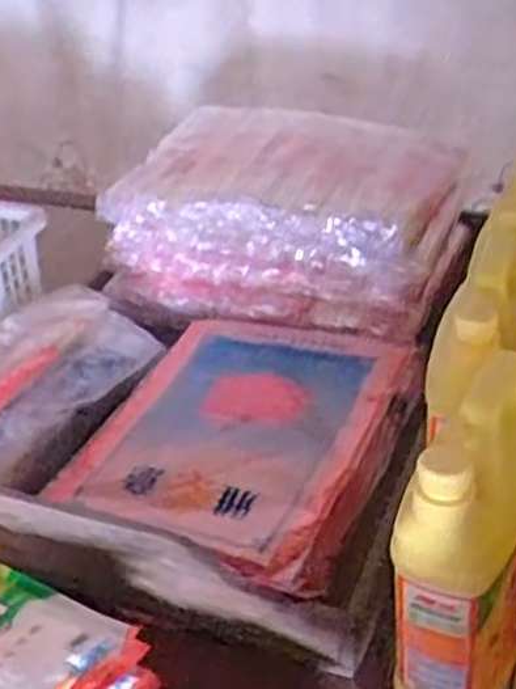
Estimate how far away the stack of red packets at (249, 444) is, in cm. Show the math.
Edge pixels: (52, 479), (327, 588)
Actual size ≈ 24.7 cm
Size in pixels = √((327 − 52)² + (588 − 479)²) = 296 px
Focal length ≈ 910 px
Depth = focal length × actual size ÷ size in pixels = 910 × 24.7 ÷ 296 = 75.9 cm
